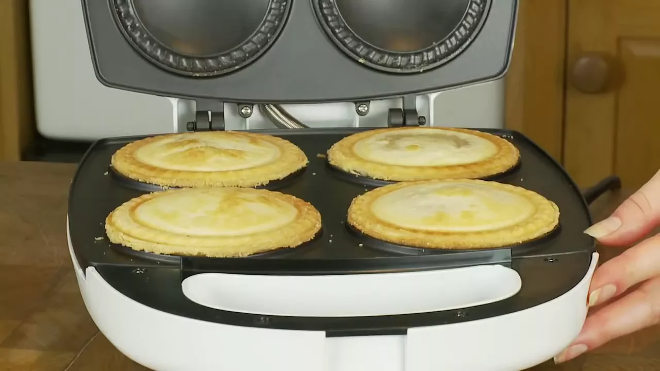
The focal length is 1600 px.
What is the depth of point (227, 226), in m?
0.905
